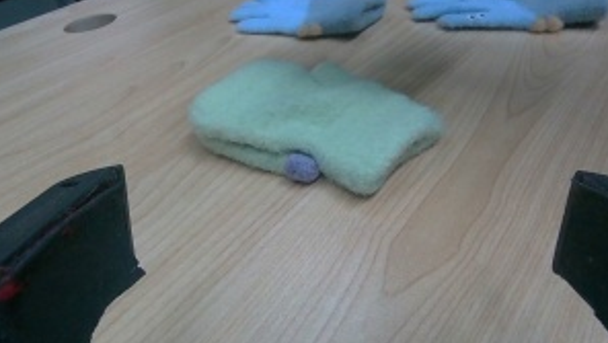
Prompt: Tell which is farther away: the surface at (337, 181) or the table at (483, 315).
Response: surface at (337, 181)

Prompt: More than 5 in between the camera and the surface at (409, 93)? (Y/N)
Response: Y.

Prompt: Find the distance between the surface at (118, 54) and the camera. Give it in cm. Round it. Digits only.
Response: 35

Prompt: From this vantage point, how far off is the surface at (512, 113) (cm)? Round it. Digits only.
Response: 23

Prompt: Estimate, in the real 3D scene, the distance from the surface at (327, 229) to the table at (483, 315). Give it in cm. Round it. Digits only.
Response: 6

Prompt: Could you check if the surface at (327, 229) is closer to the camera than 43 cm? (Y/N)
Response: Y.

